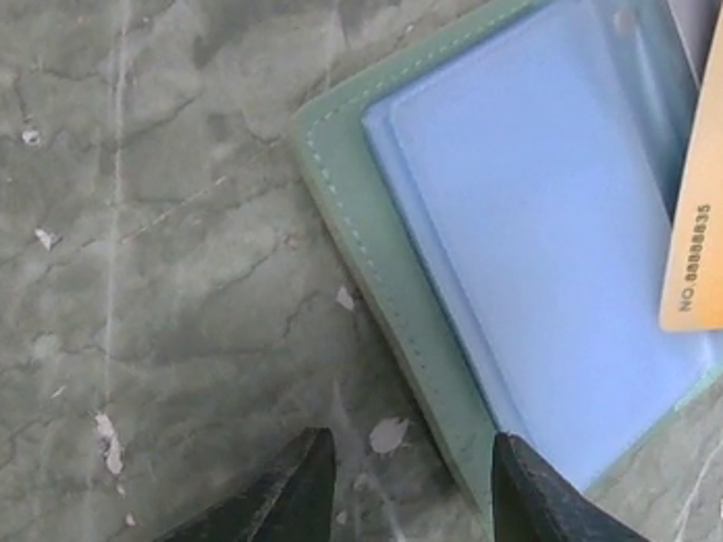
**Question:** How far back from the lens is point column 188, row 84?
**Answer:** 5.5 in

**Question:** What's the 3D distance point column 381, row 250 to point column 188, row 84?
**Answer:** 1.7 in

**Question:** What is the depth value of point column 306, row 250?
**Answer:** 5.9 in

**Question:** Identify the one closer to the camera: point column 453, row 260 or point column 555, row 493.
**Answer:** point column 555, row 493

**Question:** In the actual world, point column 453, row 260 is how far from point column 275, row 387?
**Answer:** 1.6 in

